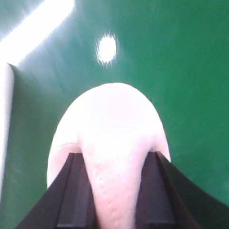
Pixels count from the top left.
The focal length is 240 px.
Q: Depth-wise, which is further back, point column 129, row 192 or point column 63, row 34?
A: point column 63, row 34
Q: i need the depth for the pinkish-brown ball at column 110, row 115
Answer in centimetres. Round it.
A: 11cm
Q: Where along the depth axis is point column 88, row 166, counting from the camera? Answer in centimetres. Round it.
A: 10cm
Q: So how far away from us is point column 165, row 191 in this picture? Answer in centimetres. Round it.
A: 9cm
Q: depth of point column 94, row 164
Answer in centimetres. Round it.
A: 10cm
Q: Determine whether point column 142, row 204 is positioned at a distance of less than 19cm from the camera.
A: yes
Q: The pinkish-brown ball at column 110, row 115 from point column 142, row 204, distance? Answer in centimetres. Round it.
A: 4cm
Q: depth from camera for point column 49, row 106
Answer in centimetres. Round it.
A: 26cm
